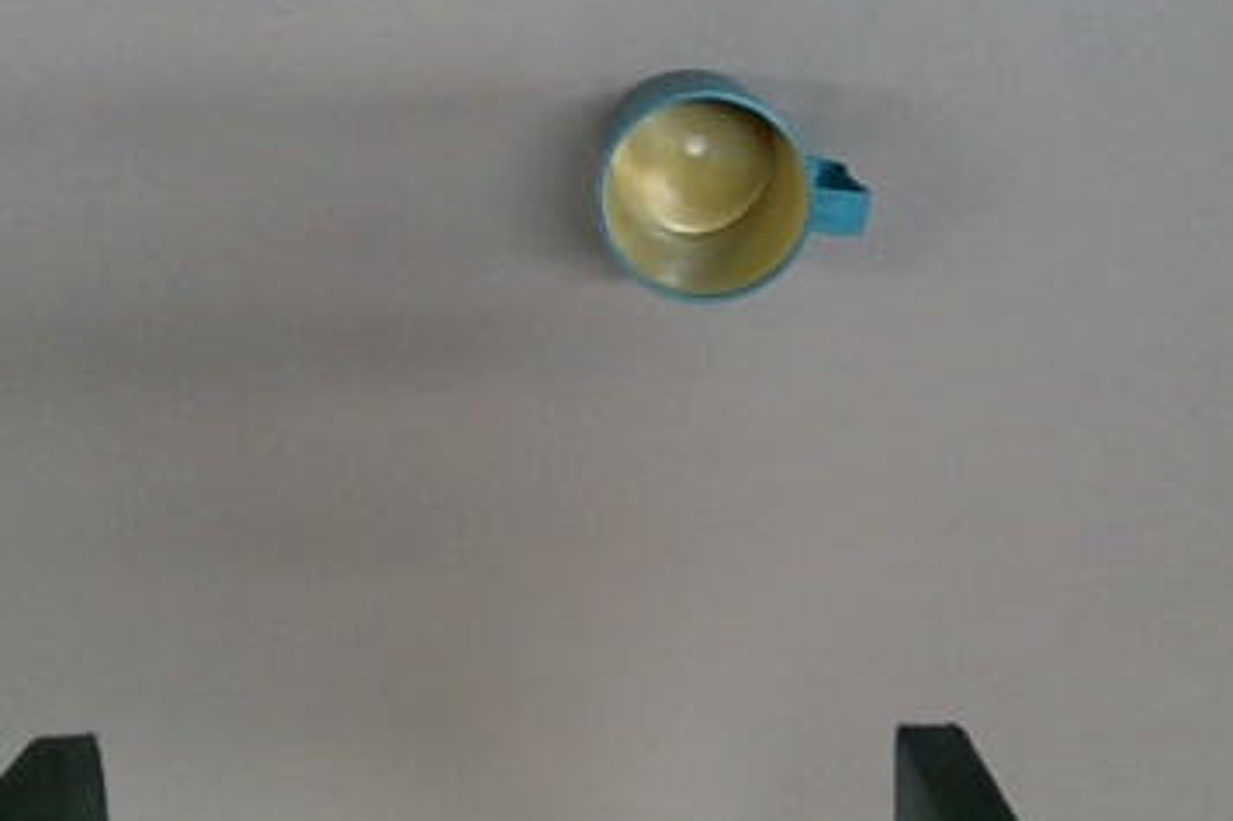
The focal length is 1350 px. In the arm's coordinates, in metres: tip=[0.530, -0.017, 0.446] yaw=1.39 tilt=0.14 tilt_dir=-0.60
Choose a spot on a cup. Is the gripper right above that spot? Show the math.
Cup: pixel (708, 188)
Where the gripper would land: (608, 177)
Error right in the image ≈ 0.044 m
Error up in the image ≈ -0.011 m
Image right, in the arm's axes = (cos(yaw), sin(yaw)) = (cos(1.39), sin(1.39)) = (0.180, 0.984)
Image up, in the arm's axes = (-sin(yaw), cos(yaw)) = (-0.984, 0.180)
Move = error right · image right + error up · image up = 0.044 · (0.180, 0.984) + (-0.011) · (-0.984, 0.180) = (0.019, 0.041) m
Goal = tip + move = (0.530, -0.017) + (0.019, 0.041) = (0.549, 0.024) m
Length of the move = √(0.019² + 0.041²) = 0.045 m
Lined up (within 0.02 m)? 0.045 ≥ 0.02, so no
